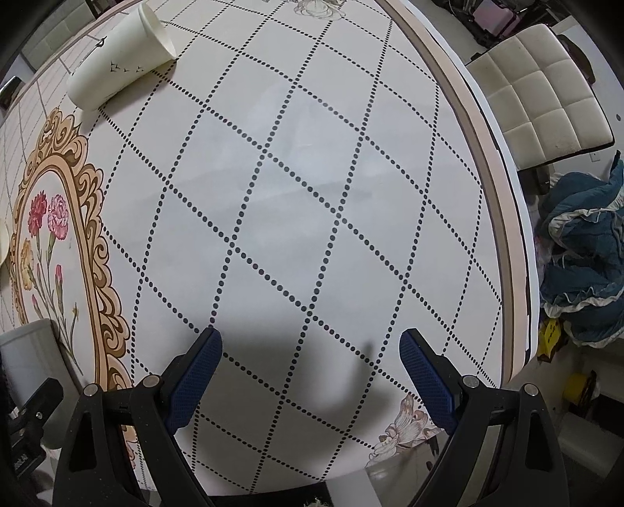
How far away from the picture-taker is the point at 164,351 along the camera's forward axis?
0.138 meters

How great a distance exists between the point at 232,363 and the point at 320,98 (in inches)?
7.72

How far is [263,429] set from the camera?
0.487 feet

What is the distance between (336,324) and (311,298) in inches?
0.93

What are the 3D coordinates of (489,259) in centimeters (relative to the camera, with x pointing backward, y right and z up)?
(-16.7, 15.6, 0.5)

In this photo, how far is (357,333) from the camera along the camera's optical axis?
154 mm

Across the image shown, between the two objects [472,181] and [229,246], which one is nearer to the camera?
[229,246]

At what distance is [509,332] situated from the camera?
0.175m

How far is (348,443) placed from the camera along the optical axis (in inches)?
6.18

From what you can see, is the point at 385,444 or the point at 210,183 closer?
the point at 210,183

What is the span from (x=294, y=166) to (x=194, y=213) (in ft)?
0.234

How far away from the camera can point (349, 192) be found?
150mm

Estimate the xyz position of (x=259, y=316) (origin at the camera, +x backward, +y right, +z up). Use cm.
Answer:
(-14.6, -3.2, -3.3)

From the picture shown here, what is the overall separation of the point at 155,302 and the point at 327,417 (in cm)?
14.8

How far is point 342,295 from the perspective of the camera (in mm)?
152

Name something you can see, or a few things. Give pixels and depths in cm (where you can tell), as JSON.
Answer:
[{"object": "white chair", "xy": [541, 97]}, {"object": "bare tabletop", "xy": [312, 203], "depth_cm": 14.8}]

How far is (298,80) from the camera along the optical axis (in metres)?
0.143

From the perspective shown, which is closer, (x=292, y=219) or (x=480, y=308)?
(x=292, y=219)
